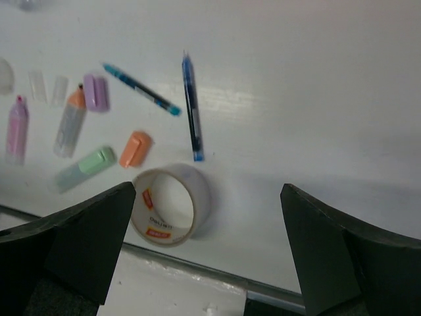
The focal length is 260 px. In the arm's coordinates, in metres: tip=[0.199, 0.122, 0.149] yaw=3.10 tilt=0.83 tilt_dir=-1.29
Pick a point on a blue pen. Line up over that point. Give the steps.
Blue pen: pixel (191, 109)
Where the gripper would land: (253, 162)
Offset right in the image ≈ -0.068 m
Offset up in the image ≈ 0.058 m
Image right, in the arm's axes = (cos(yaw), sin(yaw)) = (cos(3.10), sin(3.10)) = (-0.999, 0.042)
Image up, in the arm's axes = (-sin(yaw), cos(yaw)) = (-0.042, -0.999)
Move = offset right × image right + offset up × image up = -0.068 × (-0.999, 0.042) + 0.058 × (-0.042, -0.999) = (0.065, -0.061) m
Goal = tip + move = (0.199, 0.122) + (0.065, -0.061) = (0.264, 0.061) m
Distance to move = √(0.065² + (-0.061)²) = 0.089 m
Lined up before the move (within 0.02 m)? 0.089 ≥ 0.02, so no
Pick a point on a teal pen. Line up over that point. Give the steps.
Teal pen: pixel (140, 89)
Where the gripper would land: (253, 162)
Offset right in the image ≈ -0.134 m
Offset up in the image ≈ 0.083 m
Image right, in the arm's axes = (cos(yaw), sin(yaw)) = (cos(3.10), sin(3.10)) = (-0.999, 0.042)
Image up, in the arm's axes = (-sin(yaw), cos(yaw)) = (-0.042, -0.999)
Move = offset right × image right + offset up × image up = -0.134 × (-0.999, 0.042) + 0.083 × (-0.042, -0.999) = (0.130, -0.089) m
Goal = tip + move = (0.199, 0.122) + (0.130, -0.089) = (0.329, 0.033) m
Distance to move = √(0.130² + (-0.089)²) = 0.158 m
Lined up before the move (within 0.02 m)? 0.158 ≥ 0.02, so no
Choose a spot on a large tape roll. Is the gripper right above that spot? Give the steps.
Large tape roll: pixel (200, 198)
Where the gripper would land: (253, 162)
Offset right in the image ≈ -0.050 m
Offset up in the image ≈ -0.037 m
Image right, in the arm's axes = (cos(yaw), sin(yaw)) = (cos(3.10), sin(3.10)) = (-0.999, 0.042)
Image up, in the arm's axes = (-sin(yaw), cos(yaw)) = (-0.042, -0.999)
Move = offset right × image right + offset up × image up = -0.050 × (-0.999, 0.042) + (-0.037) × (-0.042, -0.999) = (0.052, 0.035) m
Goal = tip + move = (0.199, 0.122) + (0.052, 0.035) = (0.251, 0.157) m
Distance to move = √(0.052² + 0.035²) = 0.063 m
Lined up (within 0.02 m)? 0.063 ≥ 0.02, so no
